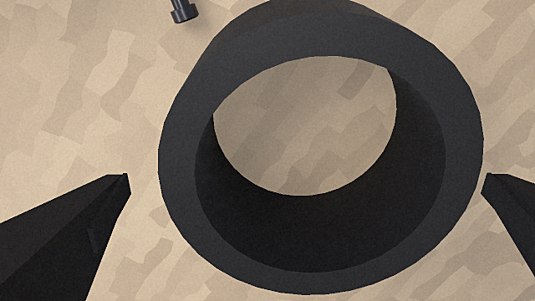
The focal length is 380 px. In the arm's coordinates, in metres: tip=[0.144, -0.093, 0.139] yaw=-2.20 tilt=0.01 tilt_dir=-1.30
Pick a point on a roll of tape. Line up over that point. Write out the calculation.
Roll of tape: pixel (345, 217)
Where the gripper would land: (291, 101)
Offset right in the image: about 0.022 m
Offset up in the image: about -0.042 m
Image right, in the arm's axes = (cos(yaw), sin(yaw)) = (cos(-2.20), sin(-2.20)) = (-0.589, -0.808)
Image up, in the arm's axes = (-sin(yaw), cos(yaw)) = (0.808, -0.589)
Move = offset right * image right + offset up * image up = 0.022 * (-0.589, -0.808) + (-0.042) * (0.808, -0.589) = (-0.047, 0.007) m
New position = tip + move = (0.144, -0.093) + (-0.047, 0.007) = (0.097, -0.086) m
Distance to move = sqrt((-0.047)^2 + 0.007^2) = 0.048 m
Lined up already (within 0.02 m)? 0.048 >= 0.02, so no
